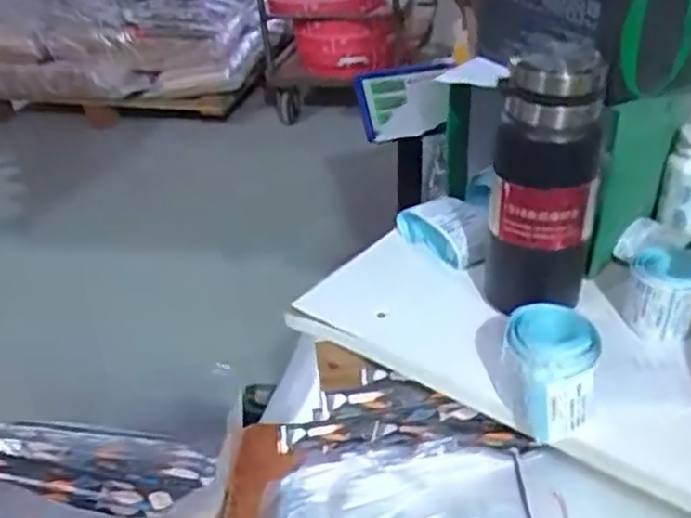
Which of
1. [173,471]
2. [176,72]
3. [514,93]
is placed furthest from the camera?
[176,72]

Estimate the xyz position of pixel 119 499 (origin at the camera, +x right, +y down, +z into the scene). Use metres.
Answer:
(-0.186, 0.198, 0.577)

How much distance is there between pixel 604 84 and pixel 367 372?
30.8 cm

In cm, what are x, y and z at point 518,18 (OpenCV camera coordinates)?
(15.2, -21.1, 61.3)

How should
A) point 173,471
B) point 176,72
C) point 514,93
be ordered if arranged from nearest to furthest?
point 514,93 < point 173,471 < point 176,72

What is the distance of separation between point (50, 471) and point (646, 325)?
0.50 meters

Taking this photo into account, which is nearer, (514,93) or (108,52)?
(514,93)

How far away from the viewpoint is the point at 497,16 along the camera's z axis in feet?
2.10

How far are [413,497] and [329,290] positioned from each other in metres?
0.29

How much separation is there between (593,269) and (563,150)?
0.511ft

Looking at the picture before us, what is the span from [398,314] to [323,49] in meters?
1.79

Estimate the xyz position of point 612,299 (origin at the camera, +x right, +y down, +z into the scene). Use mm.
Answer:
(232, 35, 602)

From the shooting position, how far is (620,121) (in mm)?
549

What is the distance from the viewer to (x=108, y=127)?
8.573 feet

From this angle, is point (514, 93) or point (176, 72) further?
point (176, 72)

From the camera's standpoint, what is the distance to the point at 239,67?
2415mm

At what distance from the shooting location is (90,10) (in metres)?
2.31

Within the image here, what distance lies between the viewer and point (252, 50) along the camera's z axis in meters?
2.58

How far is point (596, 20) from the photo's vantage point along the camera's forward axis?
52.9cm

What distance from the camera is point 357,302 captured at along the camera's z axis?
29.53 inches

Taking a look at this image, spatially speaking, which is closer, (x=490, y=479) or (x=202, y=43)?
(x=490, y=479)

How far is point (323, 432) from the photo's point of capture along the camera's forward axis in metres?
0.62

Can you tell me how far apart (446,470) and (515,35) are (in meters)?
0.38
